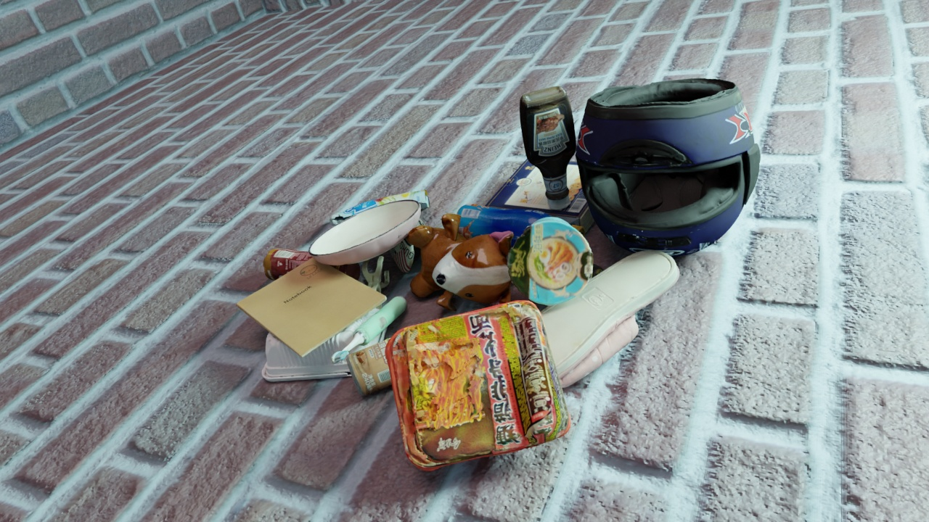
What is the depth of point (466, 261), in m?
0.908
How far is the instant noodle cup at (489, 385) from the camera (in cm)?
76.3
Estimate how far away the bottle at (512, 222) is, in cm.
108.1
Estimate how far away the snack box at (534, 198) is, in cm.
116.4
